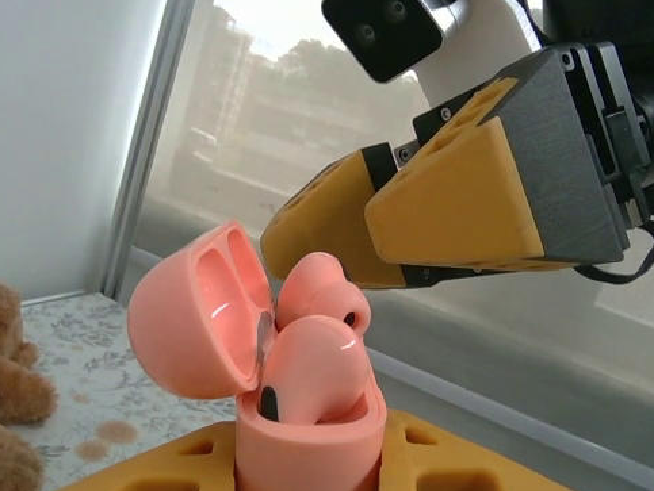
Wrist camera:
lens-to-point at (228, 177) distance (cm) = 87.6
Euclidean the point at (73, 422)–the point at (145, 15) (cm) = 61.1
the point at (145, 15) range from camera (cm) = 80.9
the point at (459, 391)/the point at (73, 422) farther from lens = point at (459, 391)
